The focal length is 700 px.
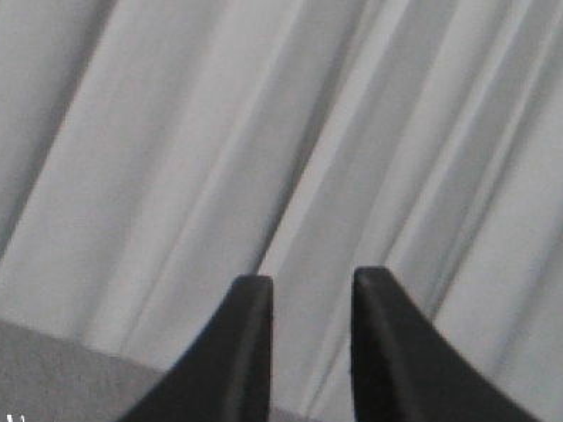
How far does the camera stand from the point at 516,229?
863 mm

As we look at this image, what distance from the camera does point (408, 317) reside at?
10.1 cm

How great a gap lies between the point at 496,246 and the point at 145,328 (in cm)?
43.4

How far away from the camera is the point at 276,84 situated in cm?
79.4

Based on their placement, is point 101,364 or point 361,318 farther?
point 101,364

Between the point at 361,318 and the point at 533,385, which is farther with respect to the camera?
the point at 533,385

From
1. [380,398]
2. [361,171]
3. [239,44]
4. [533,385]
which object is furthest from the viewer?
[533,385]

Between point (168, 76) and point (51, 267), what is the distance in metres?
0.258

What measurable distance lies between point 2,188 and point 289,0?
1.265 ft

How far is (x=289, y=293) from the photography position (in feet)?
2.854

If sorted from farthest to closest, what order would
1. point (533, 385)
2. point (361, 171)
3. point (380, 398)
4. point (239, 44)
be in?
point (533, 385)
point (361, 171)
point (239, 44)
point (380, 398)

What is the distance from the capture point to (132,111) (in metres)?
0.810

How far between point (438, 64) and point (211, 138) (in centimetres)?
28.3

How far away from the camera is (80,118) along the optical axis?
79.6 centimetres

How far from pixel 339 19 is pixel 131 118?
26.4 cm

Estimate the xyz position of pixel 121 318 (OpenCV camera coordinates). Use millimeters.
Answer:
(-188, 126, 865)

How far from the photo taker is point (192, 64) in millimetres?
814

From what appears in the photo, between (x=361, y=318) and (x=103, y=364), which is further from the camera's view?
(x=103, y=364)

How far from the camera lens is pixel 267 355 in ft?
0.337

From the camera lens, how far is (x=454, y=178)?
857 mm

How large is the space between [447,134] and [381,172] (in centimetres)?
9.1

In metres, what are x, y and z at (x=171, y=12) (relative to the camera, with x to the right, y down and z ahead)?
(-0.124, -0.224, 0.785)

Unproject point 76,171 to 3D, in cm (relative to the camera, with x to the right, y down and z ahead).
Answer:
(-23.3, -4.6, 81.3)
